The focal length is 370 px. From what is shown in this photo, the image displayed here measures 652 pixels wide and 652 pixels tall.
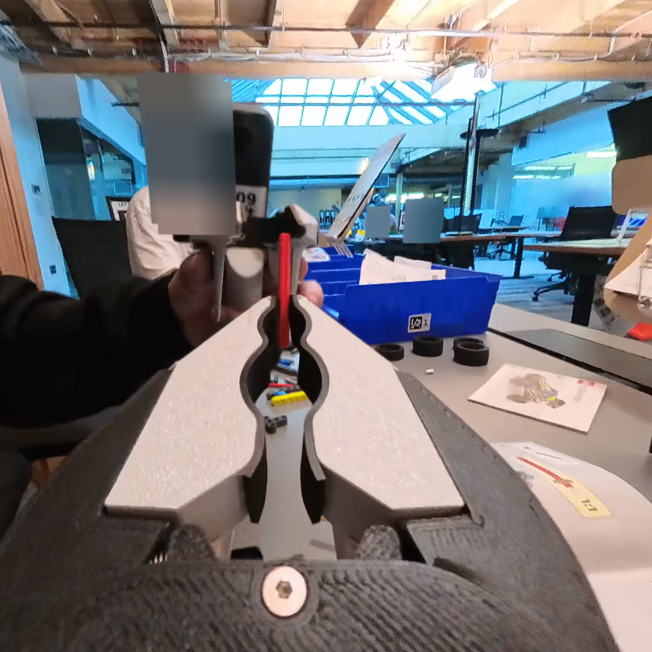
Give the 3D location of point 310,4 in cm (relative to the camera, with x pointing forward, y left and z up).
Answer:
(435.0, 21.6, 366.5)

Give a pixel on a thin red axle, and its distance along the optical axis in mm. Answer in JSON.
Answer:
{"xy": [284, 292], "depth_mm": 137}

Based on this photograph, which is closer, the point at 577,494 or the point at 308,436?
the point at 308,436

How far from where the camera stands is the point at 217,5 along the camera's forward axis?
4.03m

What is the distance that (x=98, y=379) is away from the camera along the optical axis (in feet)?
0.95

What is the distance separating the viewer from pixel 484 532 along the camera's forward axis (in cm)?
6.3

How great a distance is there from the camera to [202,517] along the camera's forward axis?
0.06m

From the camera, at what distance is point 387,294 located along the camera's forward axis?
0.60m

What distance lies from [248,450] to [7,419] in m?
0.34

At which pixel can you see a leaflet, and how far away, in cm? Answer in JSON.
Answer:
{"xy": [536, 397], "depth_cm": 43.3}

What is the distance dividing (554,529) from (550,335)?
2.313ft

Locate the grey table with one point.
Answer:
(440, 388)

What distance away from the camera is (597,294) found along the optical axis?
8.258 ft

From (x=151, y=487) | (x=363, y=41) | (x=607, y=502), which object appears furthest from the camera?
(x=363, y=41)

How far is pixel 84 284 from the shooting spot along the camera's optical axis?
1.22 meters

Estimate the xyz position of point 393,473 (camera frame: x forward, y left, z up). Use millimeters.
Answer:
(71, -12, -28)

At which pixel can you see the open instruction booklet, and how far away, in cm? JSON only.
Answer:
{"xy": [621, 541], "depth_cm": 23.0}

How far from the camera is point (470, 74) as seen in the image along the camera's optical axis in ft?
16.12

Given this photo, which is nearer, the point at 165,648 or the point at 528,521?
the point at 165,648

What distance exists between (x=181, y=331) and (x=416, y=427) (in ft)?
0.80
